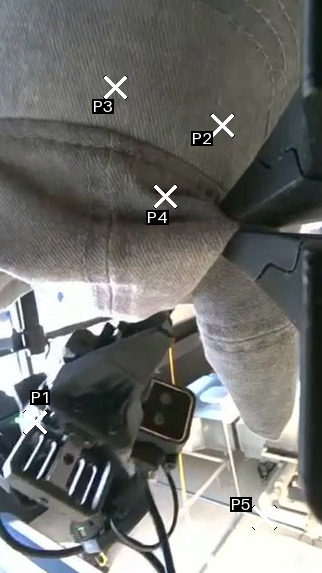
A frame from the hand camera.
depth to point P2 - 4.0 in
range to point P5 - 150.4 in
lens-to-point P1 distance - 8.5 in
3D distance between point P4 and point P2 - 1.1 in
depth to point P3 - 3.6 in
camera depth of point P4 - 3.7 in
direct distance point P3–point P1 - 7.5 in
